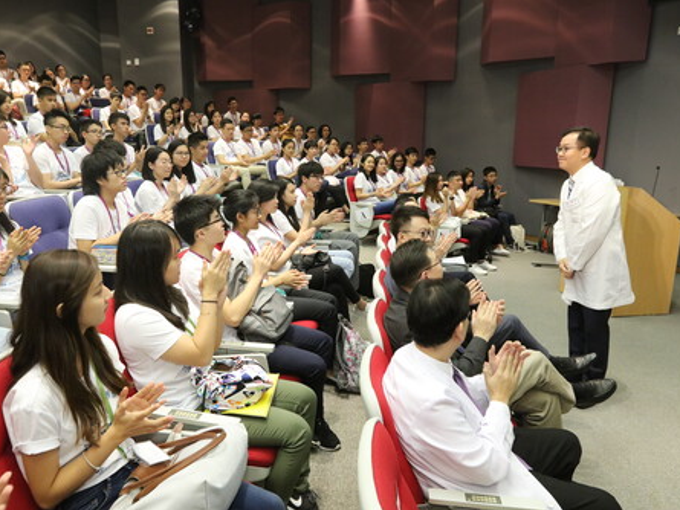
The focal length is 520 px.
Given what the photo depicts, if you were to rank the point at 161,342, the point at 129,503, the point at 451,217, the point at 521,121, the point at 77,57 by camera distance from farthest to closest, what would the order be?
the point at 77,57, the point at 521,121, the point at 451,217, the point at 161,342, the point at 129,503

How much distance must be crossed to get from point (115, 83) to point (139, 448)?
1314 centimetres

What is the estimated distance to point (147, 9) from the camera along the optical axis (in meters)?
10.9

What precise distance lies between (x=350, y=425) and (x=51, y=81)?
799 cm

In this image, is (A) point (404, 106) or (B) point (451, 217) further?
(A) point (404, 106)

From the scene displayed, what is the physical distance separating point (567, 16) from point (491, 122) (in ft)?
6.70

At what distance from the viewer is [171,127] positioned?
825 centimetres

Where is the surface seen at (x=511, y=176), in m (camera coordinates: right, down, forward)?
(2.74, -1.27, 8.53)

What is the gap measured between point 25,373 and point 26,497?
31 centimetres

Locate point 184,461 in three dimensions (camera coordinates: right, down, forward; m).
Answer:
(-0.42, 0.55, 1.36)

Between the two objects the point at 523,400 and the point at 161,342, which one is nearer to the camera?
the point at 161,342

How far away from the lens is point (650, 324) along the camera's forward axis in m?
4.45

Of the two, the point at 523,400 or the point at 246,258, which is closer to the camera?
the point at 523,400

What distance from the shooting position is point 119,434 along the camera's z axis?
4.32 feet

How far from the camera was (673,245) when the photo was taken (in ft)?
14.9

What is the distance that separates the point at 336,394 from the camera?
319 cm

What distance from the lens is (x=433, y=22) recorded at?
9.02m

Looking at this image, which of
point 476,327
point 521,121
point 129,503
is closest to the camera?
point 129,503

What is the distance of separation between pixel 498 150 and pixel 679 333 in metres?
5.00

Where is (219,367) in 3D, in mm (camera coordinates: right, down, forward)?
(-494, 457, 2095)

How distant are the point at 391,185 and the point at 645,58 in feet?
11.3

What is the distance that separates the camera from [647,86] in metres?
6.48

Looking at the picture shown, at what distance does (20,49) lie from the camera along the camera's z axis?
35.5ft
